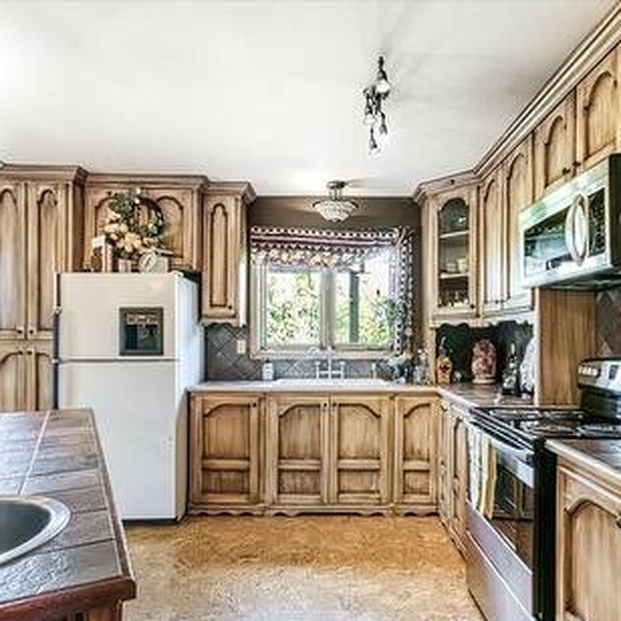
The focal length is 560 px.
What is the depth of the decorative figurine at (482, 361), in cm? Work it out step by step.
Opposite edges: (484, 338), (484, 384)
Actual size ≈ 34.2 cm
Apparent size = 384 − 338 = 46 px
Depth = focal length × actual size / apparent size = 560 × 34.2 / 46 = 416.3 cm
